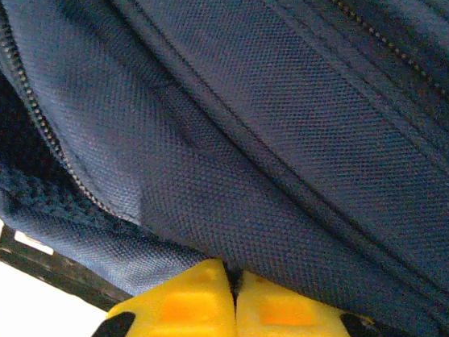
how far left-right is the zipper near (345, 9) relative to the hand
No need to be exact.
right: 3 centimeters
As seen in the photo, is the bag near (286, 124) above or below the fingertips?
above
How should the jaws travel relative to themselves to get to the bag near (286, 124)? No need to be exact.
right: 1 centimeter, up: 4 centimeters, forward: 1 centimeter
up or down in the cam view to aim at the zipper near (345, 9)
up
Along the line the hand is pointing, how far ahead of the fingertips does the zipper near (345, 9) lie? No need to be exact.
~2 centimeters
